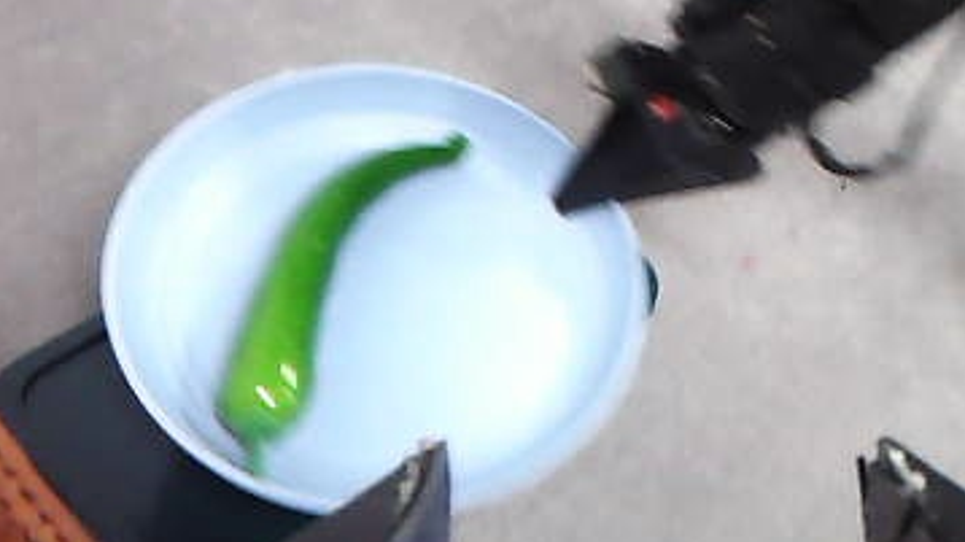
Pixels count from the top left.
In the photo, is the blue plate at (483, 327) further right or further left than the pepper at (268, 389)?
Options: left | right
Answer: right
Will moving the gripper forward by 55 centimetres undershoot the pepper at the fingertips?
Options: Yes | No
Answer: No
